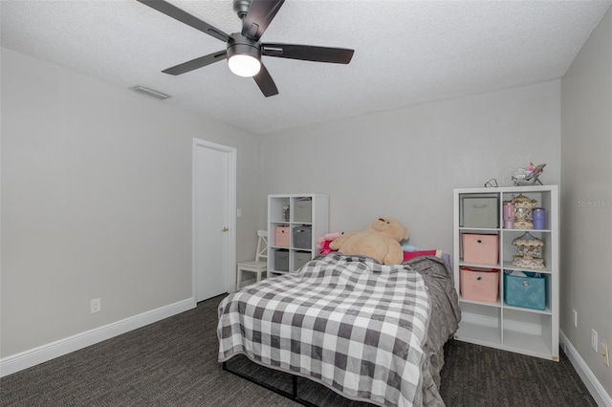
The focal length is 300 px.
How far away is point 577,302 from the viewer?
229 centimetres

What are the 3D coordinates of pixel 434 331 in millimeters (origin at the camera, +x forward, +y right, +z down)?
(1928, 825, 819)

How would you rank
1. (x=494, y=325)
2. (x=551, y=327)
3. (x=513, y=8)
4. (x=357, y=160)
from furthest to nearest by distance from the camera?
(x=357, y=160) → (x=494, y=325) → (x=551, y=327) → (x=513, y=8)

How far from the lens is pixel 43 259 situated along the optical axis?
241cm

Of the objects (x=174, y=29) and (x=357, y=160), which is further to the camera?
(x=357, y=160)

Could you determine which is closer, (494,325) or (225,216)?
(494,325)

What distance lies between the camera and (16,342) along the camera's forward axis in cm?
225

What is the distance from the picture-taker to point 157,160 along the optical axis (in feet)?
10.7

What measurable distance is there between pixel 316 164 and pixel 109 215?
2.47 m

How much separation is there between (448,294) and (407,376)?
1.25 meters

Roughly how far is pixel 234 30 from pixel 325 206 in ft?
7.84

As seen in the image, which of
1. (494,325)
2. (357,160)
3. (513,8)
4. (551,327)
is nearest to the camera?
(513,8)

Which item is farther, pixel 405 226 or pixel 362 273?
pixel 405 226

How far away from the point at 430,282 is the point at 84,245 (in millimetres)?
3004

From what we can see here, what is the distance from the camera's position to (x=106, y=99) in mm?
2812

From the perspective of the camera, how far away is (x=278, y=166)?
14.7 feet

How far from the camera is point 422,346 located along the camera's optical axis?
156cm

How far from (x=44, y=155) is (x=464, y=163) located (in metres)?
3.84

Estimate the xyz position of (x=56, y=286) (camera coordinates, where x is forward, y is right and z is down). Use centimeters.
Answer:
(249, -206, 68)

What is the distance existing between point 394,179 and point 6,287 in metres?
3.63

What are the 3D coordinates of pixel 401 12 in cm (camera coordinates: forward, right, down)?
(181, 57, -115)

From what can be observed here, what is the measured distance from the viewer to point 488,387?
80.6 inches

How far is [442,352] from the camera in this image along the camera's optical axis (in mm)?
2068
